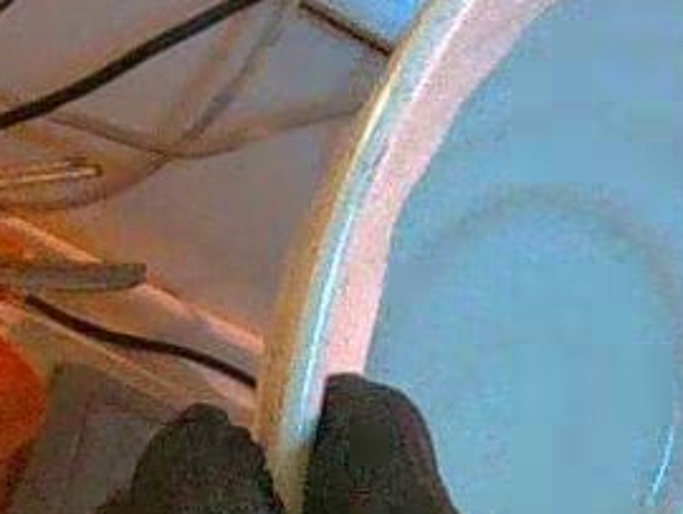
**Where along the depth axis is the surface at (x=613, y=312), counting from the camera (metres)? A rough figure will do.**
Around 0.16 metres

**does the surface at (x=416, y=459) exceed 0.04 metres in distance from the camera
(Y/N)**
Y

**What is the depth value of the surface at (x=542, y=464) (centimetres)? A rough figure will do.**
Around 16 centimetres

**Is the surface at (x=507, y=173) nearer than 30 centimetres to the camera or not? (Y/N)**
Y

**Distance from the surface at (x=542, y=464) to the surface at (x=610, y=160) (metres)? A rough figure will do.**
Around 0.05 metres

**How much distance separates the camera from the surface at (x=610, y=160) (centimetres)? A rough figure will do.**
Around 15 centimetres

